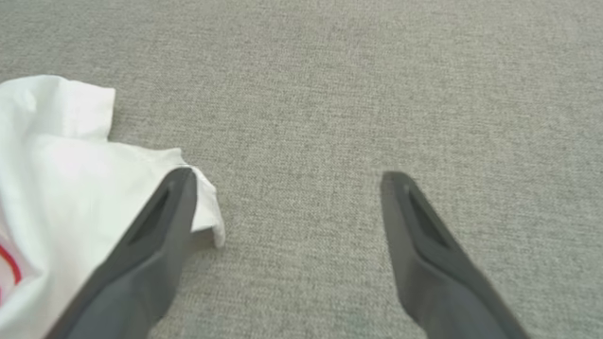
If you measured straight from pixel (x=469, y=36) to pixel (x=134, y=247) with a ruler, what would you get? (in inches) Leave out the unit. 8.9
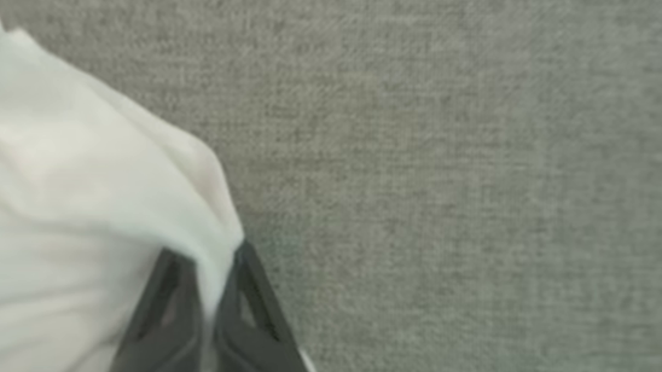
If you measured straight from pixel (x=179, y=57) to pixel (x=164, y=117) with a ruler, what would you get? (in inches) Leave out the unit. 0.4
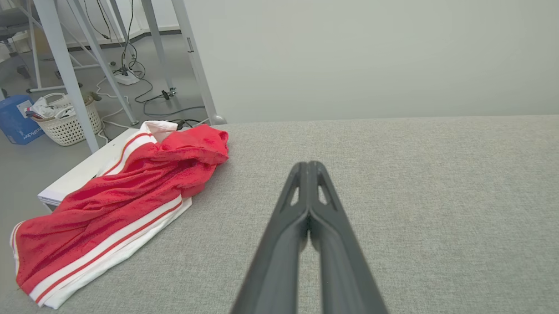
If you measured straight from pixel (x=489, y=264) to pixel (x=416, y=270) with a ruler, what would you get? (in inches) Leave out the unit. 2.5
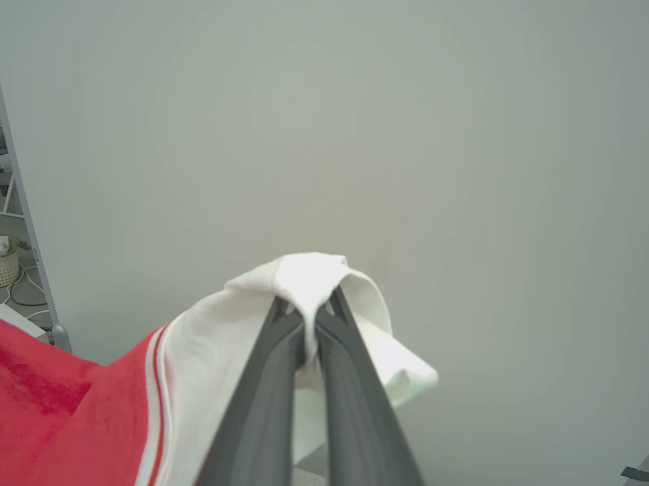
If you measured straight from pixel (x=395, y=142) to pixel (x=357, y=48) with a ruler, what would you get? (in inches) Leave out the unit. 4.4
